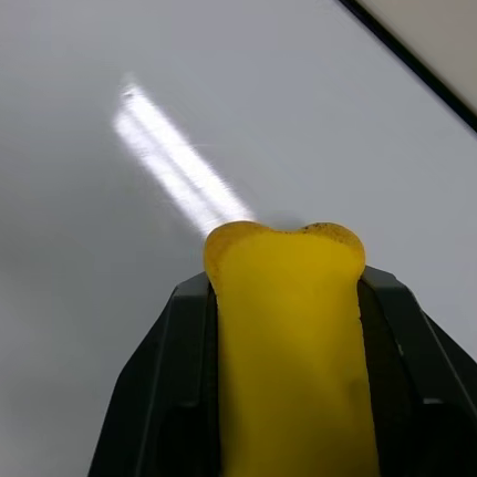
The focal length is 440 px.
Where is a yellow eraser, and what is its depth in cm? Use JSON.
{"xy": [289, 356], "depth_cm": 7.1}
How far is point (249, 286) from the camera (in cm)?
7.7
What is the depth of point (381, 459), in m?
0.067
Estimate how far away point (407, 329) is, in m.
0.071
